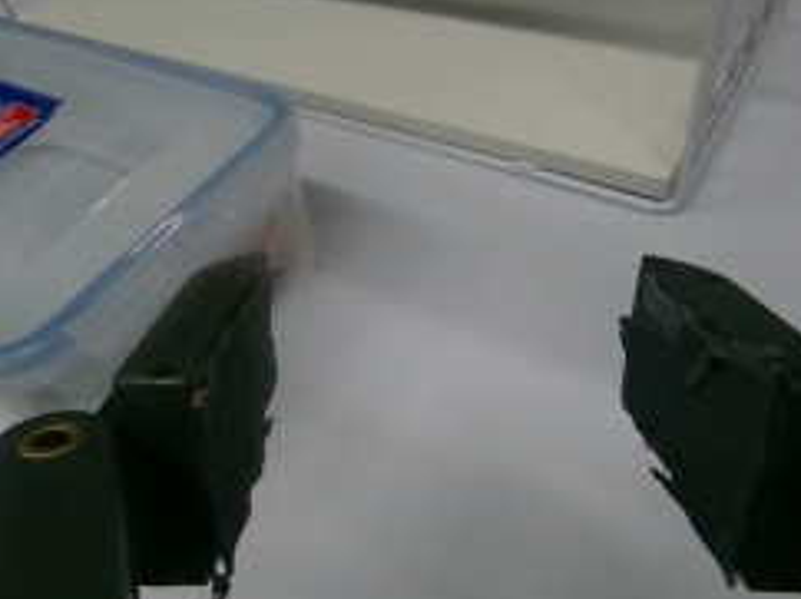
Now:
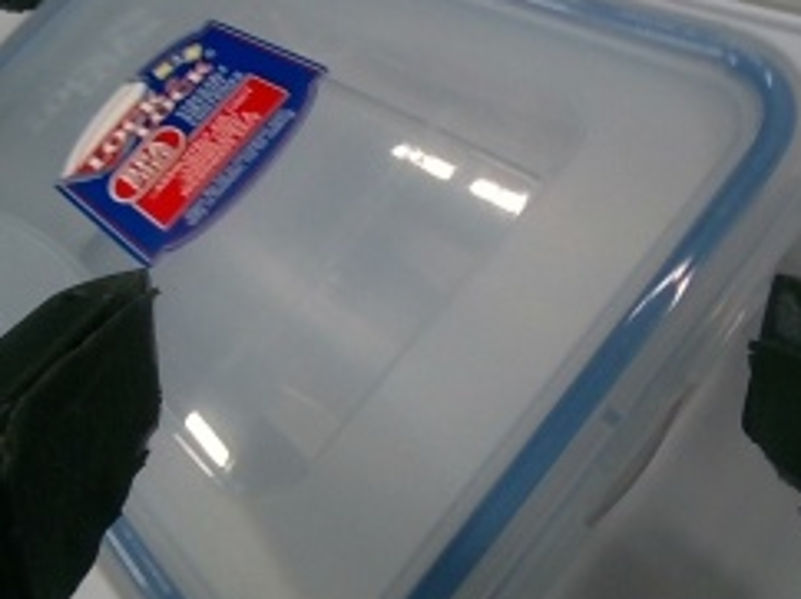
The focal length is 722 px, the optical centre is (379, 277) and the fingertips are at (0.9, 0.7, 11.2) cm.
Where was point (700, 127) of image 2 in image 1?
[247, 120]
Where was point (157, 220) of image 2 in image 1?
out of view
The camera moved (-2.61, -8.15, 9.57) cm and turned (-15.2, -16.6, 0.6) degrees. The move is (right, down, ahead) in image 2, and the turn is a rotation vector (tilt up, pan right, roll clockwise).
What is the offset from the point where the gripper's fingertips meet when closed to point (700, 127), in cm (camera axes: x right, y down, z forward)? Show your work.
In image 1: (247, 120)
Lens distortion: small
Without the rotation = (247, 120) rotated by (15.2, 16.6, -0.6) degrees = (454, -96)
Parallax in x = 454 − 700 = -246 px
Pixels from centre = 454 − 379 = 75 px
Depth = (focal length × move right − pixels from centre × move ahead) ÷ parallax = (722 × (-2.61) − 75 × 9.57) ÷ (-246) = (-1884.42 − 717.75) ÷ (-246) = -2602.17 ÷ (-246) = 10.6 cm
Right of the camera = (x − centre x) × depth ÷ focal length = (700 − 379) × 10.6 ÷ 722 = 4.7 cm
Down from the camera = (y − centre y) × depth ÷ focal length = (127 − 277) × 10.6 ÷ 722 = -2.2 cm
Offset = (right, down, depth) − fingertips = (4.7, -2.2, 10.6) − (0.9, 0.7, 11.2) = (3.8, -2.9, -0.6) cm
Between the fingers? no
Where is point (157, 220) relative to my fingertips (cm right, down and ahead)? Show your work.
In image 1: out of view, so can't triangulate
Estimated depth ≈ 13.7 cm
Right of the camera = (x − centre x) × depth ÷ focal length = (157 − 379) × 13.7 ÷ 722 = -4.2 cm
Down from the camera = (y − centre y) × depth ÷ focal length = (220 − 277) × 13.7 ÷ 722 = -1.1 cm
Offset = (right, down, depth) − fingertips = (-4.2, -1.1, 13.7) − (0.9, 0.7, 11.2) = (-5.1, -1.8, 2.5) cm
Between the fingers? no
